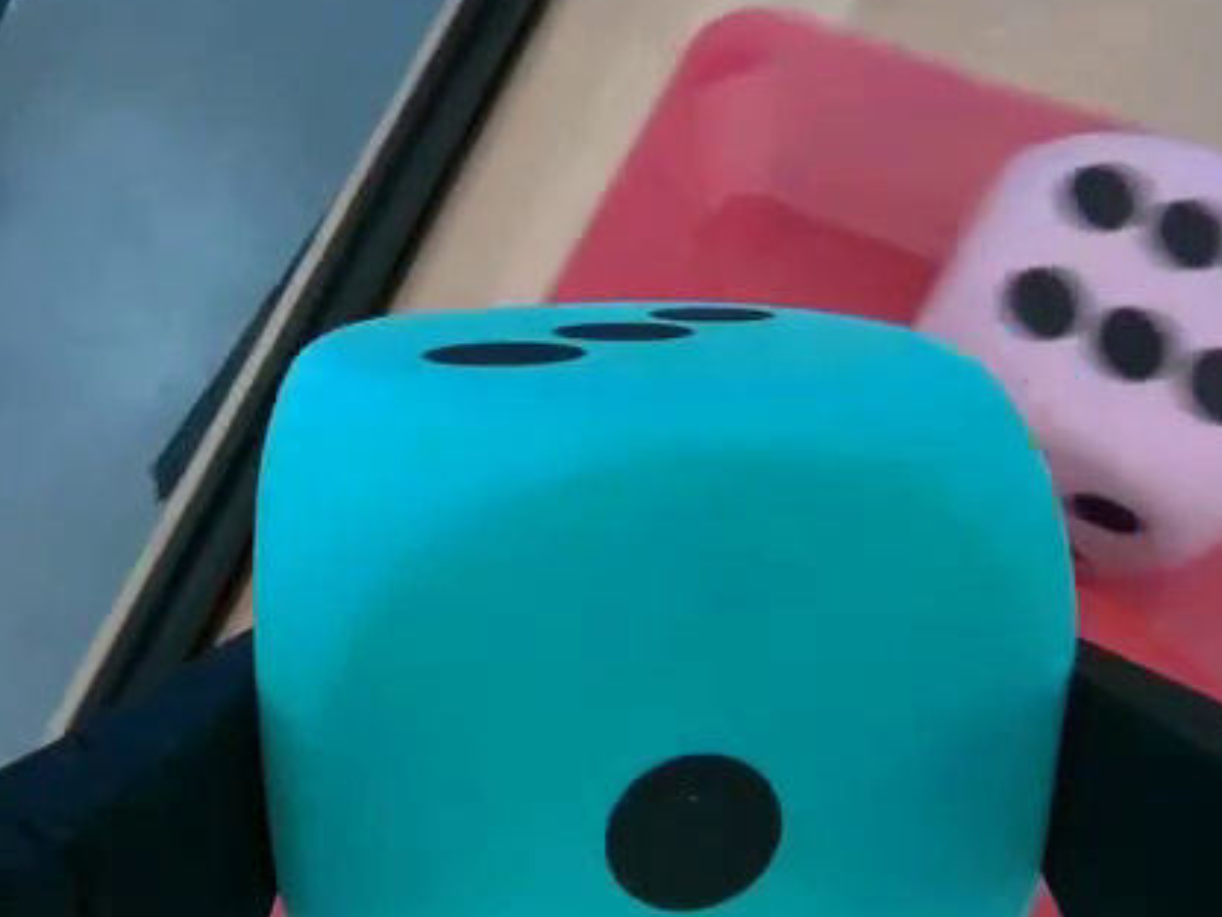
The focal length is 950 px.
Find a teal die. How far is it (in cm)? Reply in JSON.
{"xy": [668, 603], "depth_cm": 7.6}
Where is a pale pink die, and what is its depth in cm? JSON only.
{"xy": [1202, 313], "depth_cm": 20.3}
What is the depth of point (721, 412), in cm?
7.5
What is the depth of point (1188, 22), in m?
0.307
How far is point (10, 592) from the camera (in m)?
1.212
